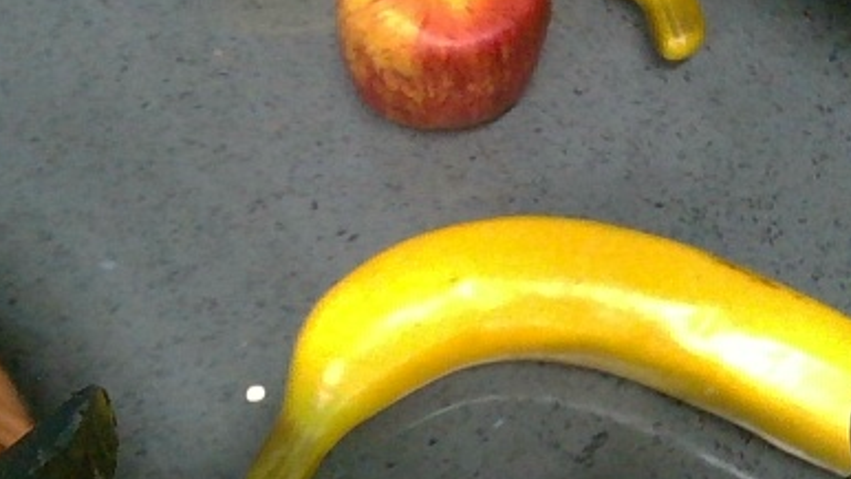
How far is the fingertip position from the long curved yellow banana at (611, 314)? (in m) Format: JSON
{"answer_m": 0.132}
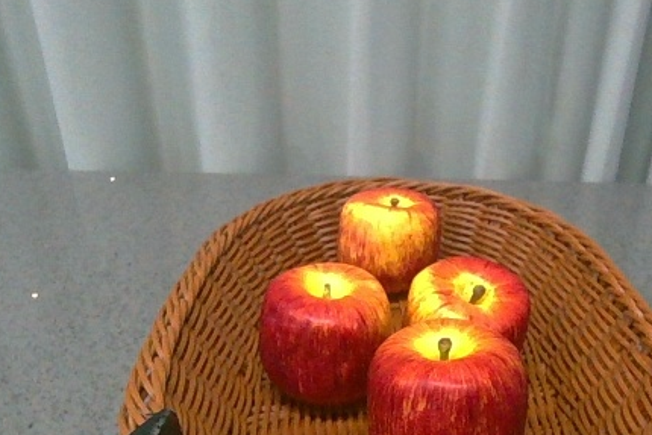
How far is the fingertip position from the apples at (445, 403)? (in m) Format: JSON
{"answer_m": 0.130}
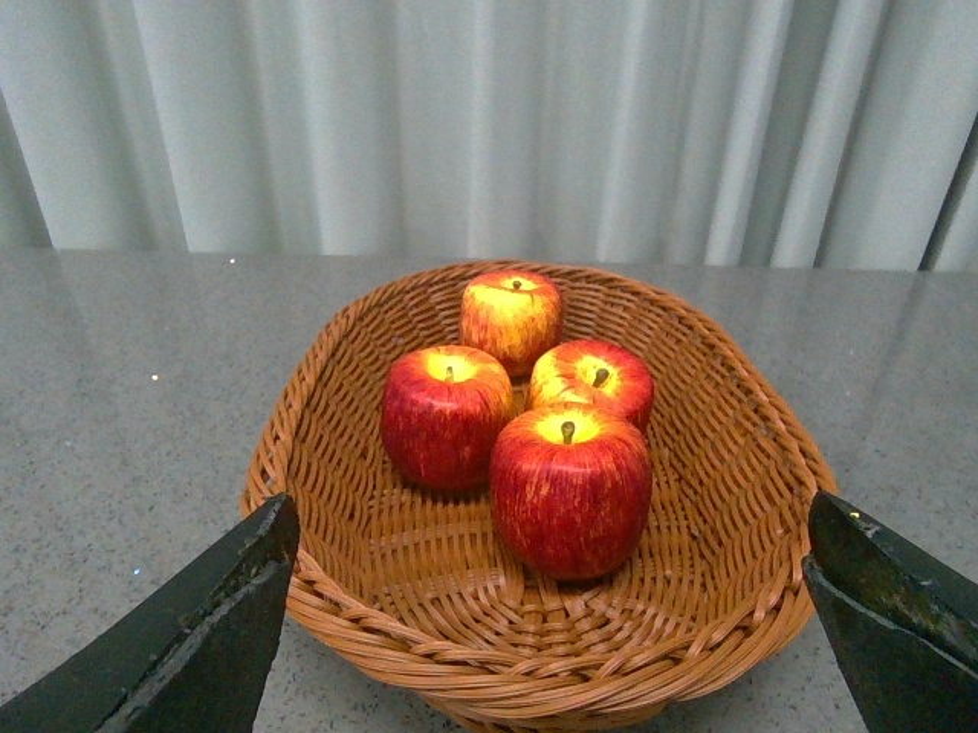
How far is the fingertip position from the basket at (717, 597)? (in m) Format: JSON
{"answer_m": 0.182}
